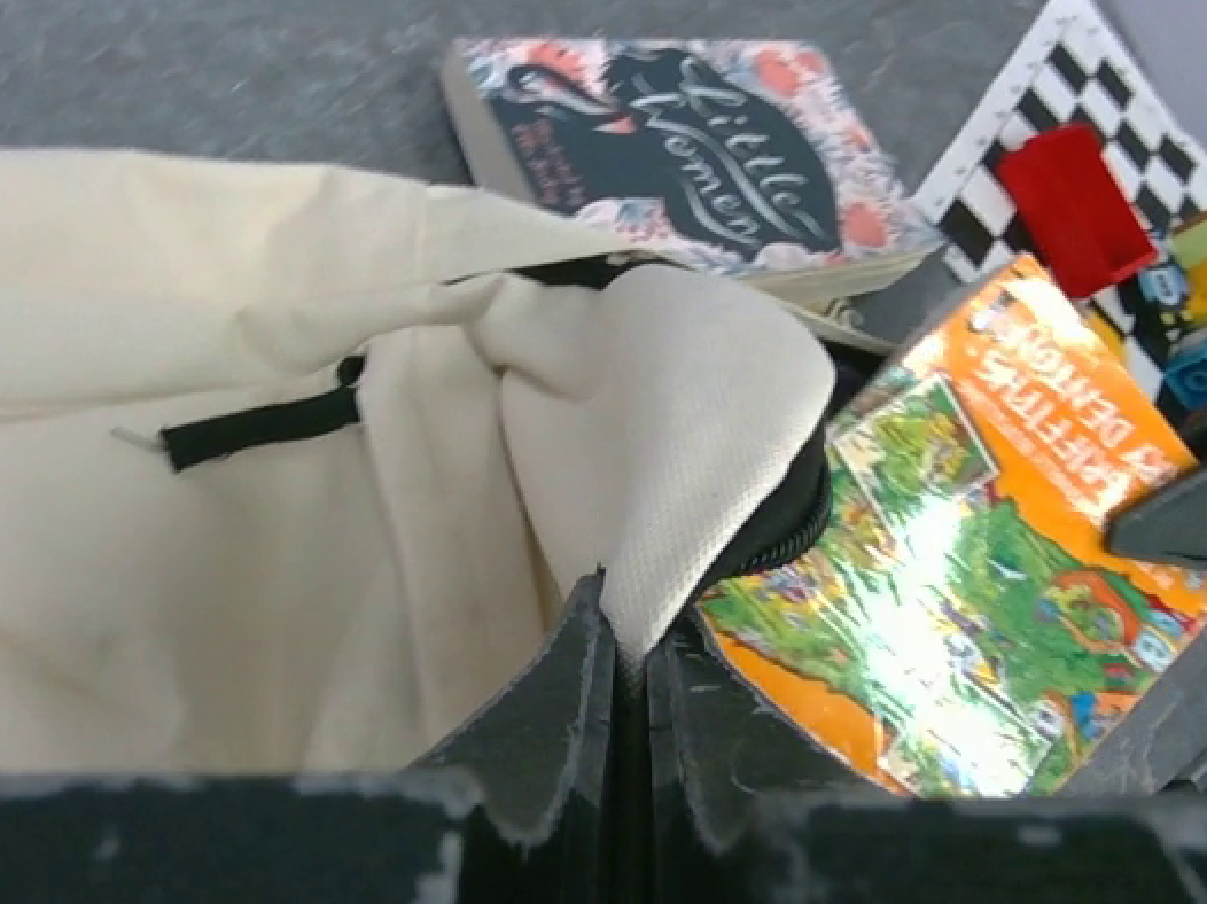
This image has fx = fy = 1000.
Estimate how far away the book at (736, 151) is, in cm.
45.0
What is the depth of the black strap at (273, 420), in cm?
28.9
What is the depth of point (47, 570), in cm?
27.2
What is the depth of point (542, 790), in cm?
7.2
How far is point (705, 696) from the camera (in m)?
0.10
